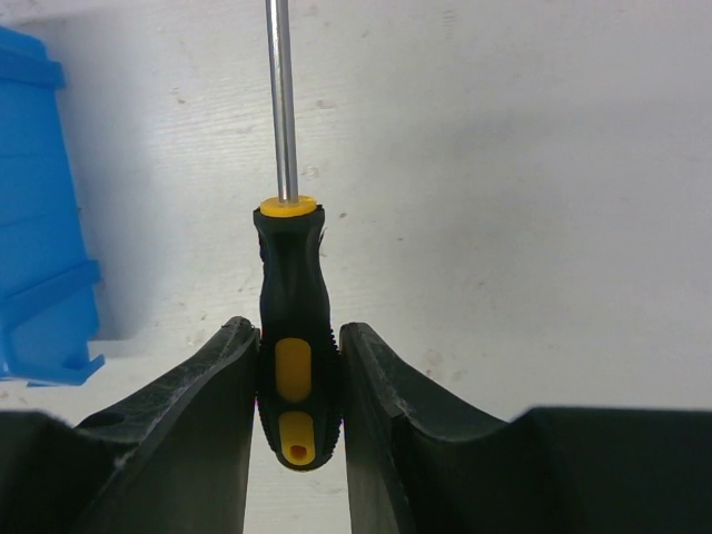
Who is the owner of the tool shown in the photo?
The photo does not indicate who owns it.

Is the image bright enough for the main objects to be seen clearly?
Yes, it is sufficiently bright.

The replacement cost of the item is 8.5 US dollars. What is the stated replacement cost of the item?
8.5 US dollars.

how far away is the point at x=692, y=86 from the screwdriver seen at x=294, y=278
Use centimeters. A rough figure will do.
31cm

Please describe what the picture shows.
Two dark gripper fingers hold a screwdriver with a black and yellow handle above a marked, whitish surface, with part of a blue plastic object at the left edge.

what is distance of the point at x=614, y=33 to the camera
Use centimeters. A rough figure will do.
30cm

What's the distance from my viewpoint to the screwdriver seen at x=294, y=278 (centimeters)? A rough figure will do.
12cm

